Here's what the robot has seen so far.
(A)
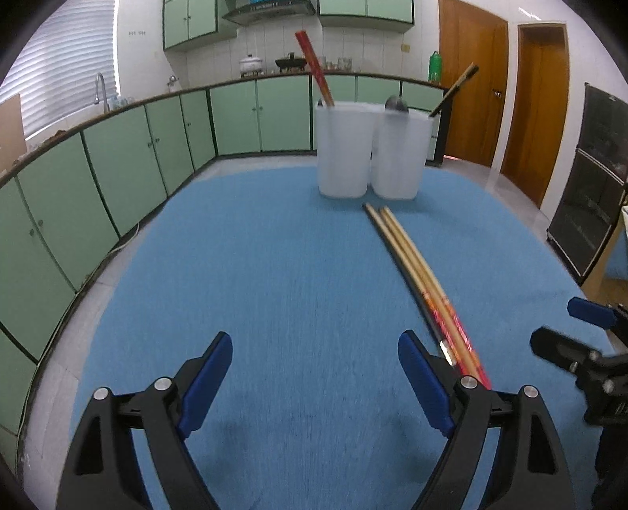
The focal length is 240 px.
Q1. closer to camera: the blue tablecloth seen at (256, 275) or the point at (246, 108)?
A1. blue tablecloth seen at (256, 275)

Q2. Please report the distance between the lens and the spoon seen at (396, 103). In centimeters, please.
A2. 22.8

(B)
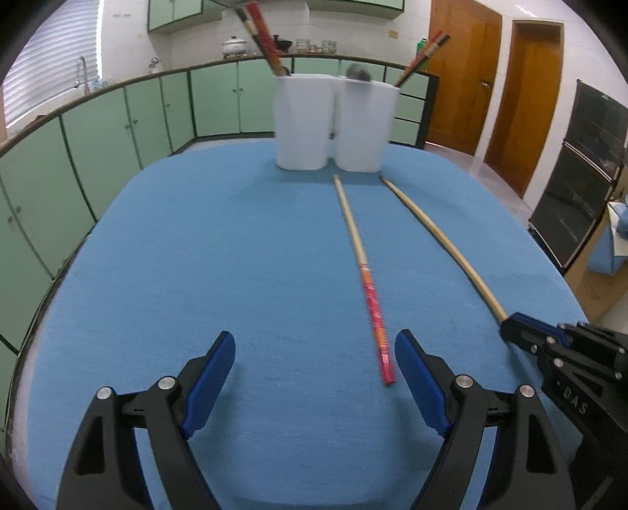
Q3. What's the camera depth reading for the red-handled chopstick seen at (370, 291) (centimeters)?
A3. 15.8

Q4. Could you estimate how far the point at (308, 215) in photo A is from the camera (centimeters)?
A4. 28.1

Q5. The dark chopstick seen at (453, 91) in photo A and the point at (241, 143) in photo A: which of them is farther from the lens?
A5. point at (241, 143) in photo A

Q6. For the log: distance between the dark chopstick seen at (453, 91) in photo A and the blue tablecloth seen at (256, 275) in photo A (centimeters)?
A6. 30.1

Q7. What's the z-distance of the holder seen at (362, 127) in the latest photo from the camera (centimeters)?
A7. 25.3

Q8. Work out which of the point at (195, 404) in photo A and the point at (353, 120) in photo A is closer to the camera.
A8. point at (195, 404) in photo A

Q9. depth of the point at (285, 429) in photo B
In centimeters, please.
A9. 9.6

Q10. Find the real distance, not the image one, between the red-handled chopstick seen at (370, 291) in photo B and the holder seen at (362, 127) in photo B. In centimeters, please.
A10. 20.0

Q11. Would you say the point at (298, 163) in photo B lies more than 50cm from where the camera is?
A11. No.

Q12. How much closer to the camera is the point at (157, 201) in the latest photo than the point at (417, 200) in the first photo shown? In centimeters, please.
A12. 7.7

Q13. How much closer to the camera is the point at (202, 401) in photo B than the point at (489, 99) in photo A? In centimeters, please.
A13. 167.9

